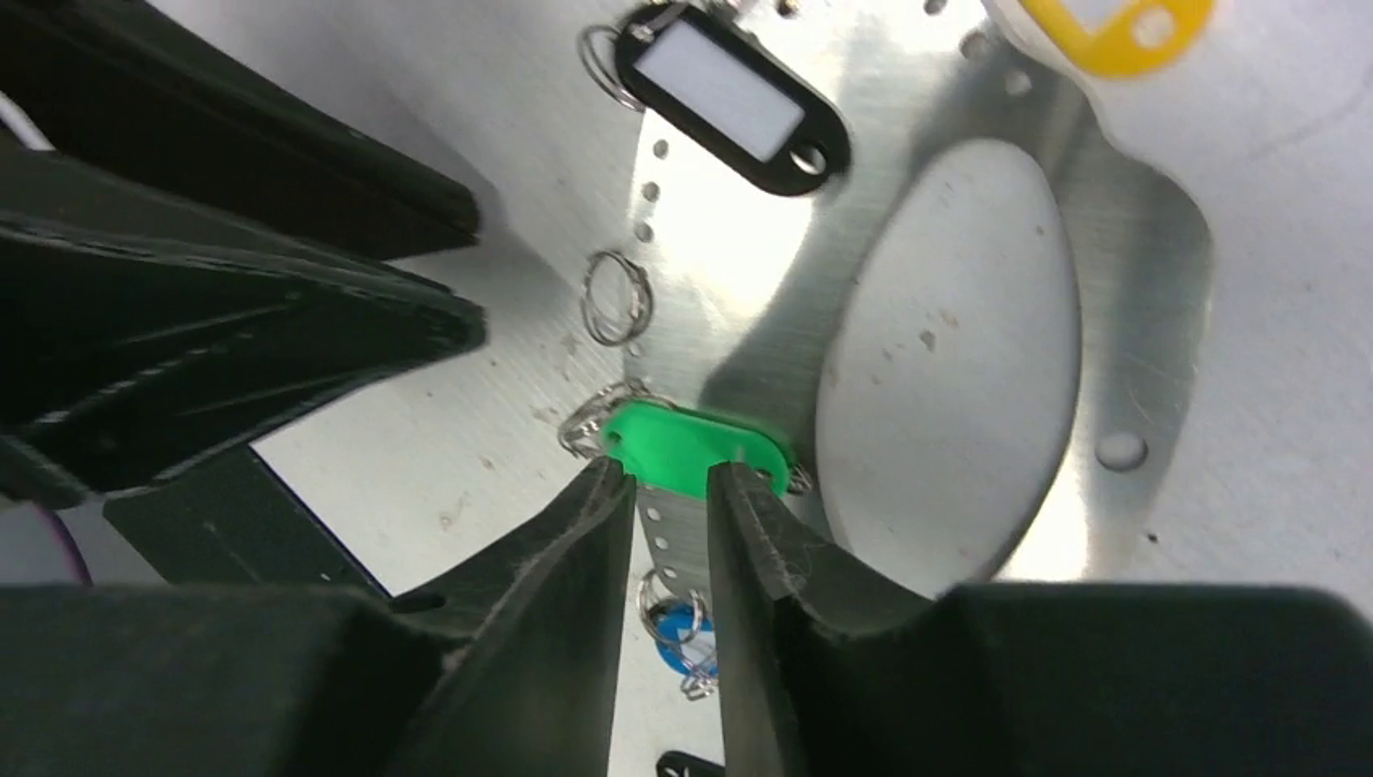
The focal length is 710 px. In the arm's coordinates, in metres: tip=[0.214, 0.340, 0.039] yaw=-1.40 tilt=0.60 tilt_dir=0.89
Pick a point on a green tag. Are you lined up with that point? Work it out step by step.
Green tag: pixel (664, 441)
Where the gripper would land if lowered straight down: (716, 416)
Gap right in the image ≈ -0.011 m
Gap up in the image ≈ -0.006 m
Image right, in the arm's axes = (cos(yaw), sin(yaw)) = (cos(-1.40), sin(-1.40)) = (0.170, -0.985)
Image up, in the arm's axes = (-sin(yaw), cos(yaw)) = (0.985, 0.170)
Move = gap right * image right + gap up * image up = -0.011 * (0.170, -0.985) + (-0.006) * (0.985, 0.170) = (-0.008, 0.010) m
Target = tip + move = (0.214, 0.340) + (-0.008, 0.010) = (0.206, 0.350) m
Length of the move = sqrt((-0.008)^2 + 0.010^2) = 0.013 m
Lined up (within 0.02 m)? 0.013 < 0.02, so yes
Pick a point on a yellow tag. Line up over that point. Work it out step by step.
Yellow tag: pixel (1151, 31)
Where the gripper would land if lowered straight down: (716, 416)
Gap right in the image ≈ 0.073 m
Gap up in the image ≈ 0.084 m
Image right, in the arm's axes = (cos(yaw), sin(yaw)) = (cos(-1.40), sin(-1.40)) = (0.170, -0.985)
Image up, in the arm's axes = (-sin(yaw), cos(yaw)) = (0.985, 0.170)
Move = gap right * image right + gap up * image up = 0.073 * (0.170, -0.985) + 0.084 * (0.985, 0.170) = (0.095, -0.058) m
Target = tip + move = (0.214, 0.340) + (0.095, -0.058) = (0.309, 0.282) m
Length of the move = sqrt(0.095^2 + (-0.058)^2) = 0.111 m
Lined up already (within 0.02 m)? 0.111 >= 0.02, so no
